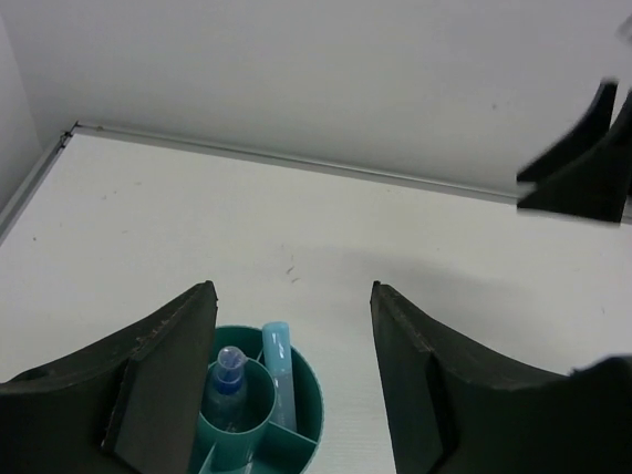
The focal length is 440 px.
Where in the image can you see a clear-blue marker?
[225, 381]

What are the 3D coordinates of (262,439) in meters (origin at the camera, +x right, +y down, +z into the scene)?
(-0.043, 0.163, 0.347)

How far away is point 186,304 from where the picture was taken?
0.121 m

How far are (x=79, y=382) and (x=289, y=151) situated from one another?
0.707 m

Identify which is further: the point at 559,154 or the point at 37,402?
the point at 559,154

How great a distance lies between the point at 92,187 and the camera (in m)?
0.590

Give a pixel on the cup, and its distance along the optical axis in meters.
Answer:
(286, 455), 0.359 meters

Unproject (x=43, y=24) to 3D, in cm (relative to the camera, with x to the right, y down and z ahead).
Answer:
(-37.5, -29.2, 59.0)

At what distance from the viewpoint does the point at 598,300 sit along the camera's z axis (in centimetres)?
63.4

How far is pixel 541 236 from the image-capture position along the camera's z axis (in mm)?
710

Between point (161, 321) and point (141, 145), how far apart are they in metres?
0.632

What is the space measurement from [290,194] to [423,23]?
0.306 meters

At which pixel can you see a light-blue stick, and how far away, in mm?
(278, 373), 366 mm

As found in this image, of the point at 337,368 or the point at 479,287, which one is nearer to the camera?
the point at 337,368

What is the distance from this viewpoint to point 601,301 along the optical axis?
0.633 meters

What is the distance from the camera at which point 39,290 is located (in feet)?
1.552

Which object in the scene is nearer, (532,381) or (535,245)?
(532,381)

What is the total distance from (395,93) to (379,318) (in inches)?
24.12

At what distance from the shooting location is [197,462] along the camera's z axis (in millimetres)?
341

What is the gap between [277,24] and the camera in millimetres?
603
